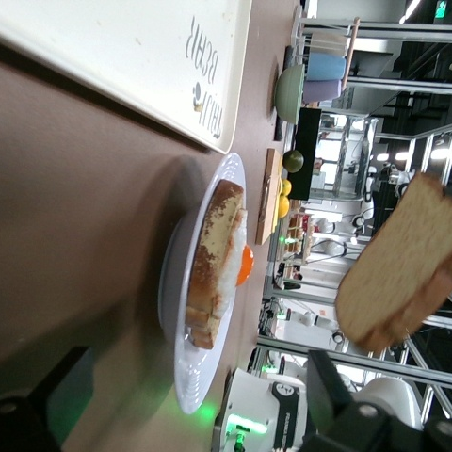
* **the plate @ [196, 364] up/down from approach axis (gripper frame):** down: 7 centimetres
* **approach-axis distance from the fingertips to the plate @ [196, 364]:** 14 centimetres
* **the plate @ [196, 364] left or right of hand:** left
